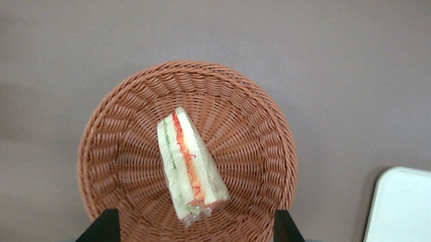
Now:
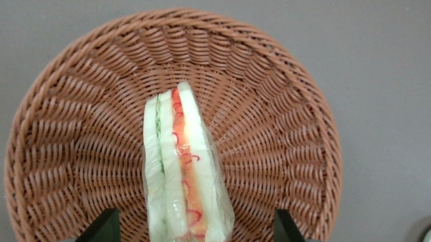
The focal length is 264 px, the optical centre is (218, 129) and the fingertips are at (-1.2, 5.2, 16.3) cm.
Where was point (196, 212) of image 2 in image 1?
[197, 187]
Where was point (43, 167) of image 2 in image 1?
[100, 179]
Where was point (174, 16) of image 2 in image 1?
[164, 67]
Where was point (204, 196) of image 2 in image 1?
[200, 178]
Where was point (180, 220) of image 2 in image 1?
[188, 193]
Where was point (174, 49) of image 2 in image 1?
[168, 86]
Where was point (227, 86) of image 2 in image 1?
[209, 102]
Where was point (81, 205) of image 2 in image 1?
[128, 201]
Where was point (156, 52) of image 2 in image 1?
[157, 90]
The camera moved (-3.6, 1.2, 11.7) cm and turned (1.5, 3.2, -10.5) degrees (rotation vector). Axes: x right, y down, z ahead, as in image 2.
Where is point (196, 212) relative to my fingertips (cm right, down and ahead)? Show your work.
In image 1: (197, 187)
Lens distortion: small
Corrected for the turn = (197, 187) rotated by (-1.5, -3.2, 10.5) degrees = (171, 188)
Shift in x = 171 - 196 = -25 px
Pixels from centre = 171 - 218 = -47 px
Depth = (focal length * move right - pixels from centre * move ahead) / shift = (264 * (-3.6) - (-47) * 11.7) / (-25) = (-950.4 - (-549.9)) / (-25) = -400.5 / (-25) = 16.0 cm
Right of the camera = (x - centre x) * depth / focal length = (196 - 218) * 16.0 / 264 = -1.3 cm
Down from the camera = (y - centre y) * depth / focal length = (212 - 129) * 16.0 / 264 = 5.0 cm
From the fingertips = (right, down, depth) - fingertips = (-1.3, 5.0, 16.0) - (-1.2, 5.2, 16.3) = (-0.1, -0.2, -0.3) cm
Between the fingers? yes
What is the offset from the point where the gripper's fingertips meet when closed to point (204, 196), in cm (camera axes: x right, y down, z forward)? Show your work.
In image 1: (200, 178)
Lens distortion: small
Corrected for the turn = (200, 178) rotated by (-1.5, -3.2, 10.5) degrees = (176, 180)
Shift in x = 176 - 204 = -28 px
Pixels from centre = 176 - 218 = -42 px
Depth = (focal length * move right - pixels from centre * move ahead) / shift = (264 * (-3.6) - (-42) * 11.7) / (-28) = (-950.4 - (-491.4)) / (-28) = -459 / (-28) = 16.4 cm
Right of the camera = (x - centre x) * depth / focal length = (204 - 218) * 16.4 / 264 = -0.9 cm
Down from the camera = (y - centre y) * depth / focal length = (196 - 129) * 16.4 / 264 = 4.2 cm
From the fingertips = (right, down, depth) - fingertips = (-0.9, 4.2, 16.4) - (-1.2, 5.2, 16.3) = (0.3, -1.0, 0.1) cm
Between the fingers? maybe
